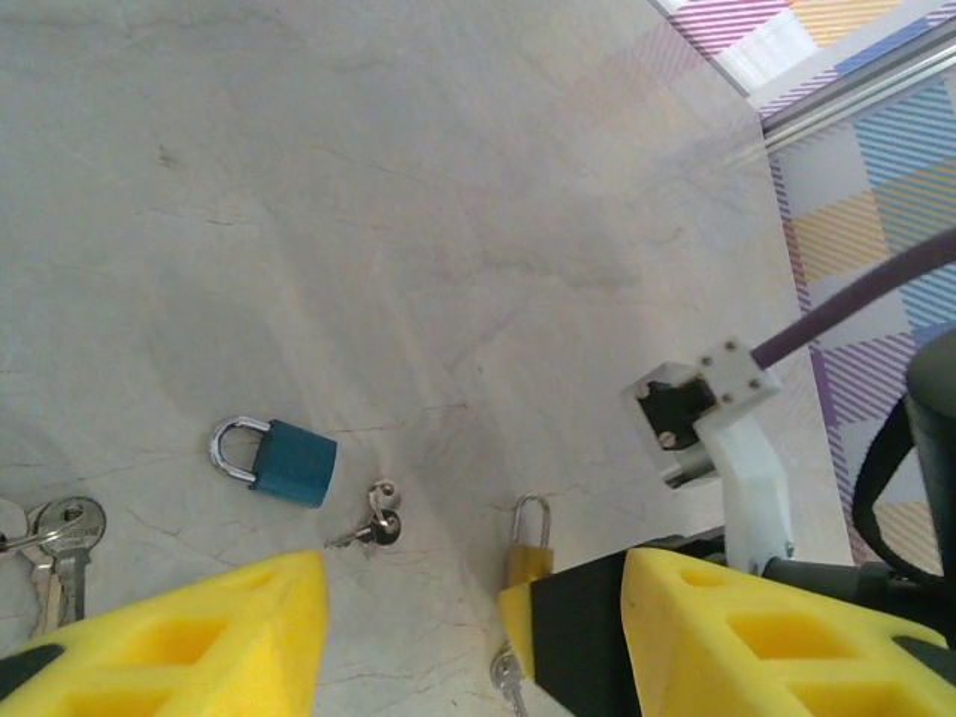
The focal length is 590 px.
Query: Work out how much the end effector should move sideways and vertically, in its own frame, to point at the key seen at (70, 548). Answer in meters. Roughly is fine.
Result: The in-plane displacement from the gripper axis to the key seen at (70, 548) amounts to 0.11 m left and 0.04 m down.
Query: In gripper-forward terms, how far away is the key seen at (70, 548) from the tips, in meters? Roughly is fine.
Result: 0.05 m in the pointing direction.
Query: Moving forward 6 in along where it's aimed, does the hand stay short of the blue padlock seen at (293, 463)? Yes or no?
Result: No.
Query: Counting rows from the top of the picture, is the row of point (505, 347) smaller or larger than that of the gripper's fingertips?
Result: The row number is smaller for point (505, 347).
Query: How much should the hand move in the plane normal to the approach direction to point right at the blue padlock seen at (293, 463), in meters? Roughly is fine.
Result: It's 0.06 m left and 0.04 m down in the gripper's frame.
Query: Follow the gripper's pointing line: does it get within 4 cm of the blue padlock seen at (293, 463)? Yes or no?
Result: No.
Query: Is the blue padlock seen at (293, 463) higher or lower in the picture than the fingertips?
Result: The blue padlock seen at (293, 463) is higher in the picture.
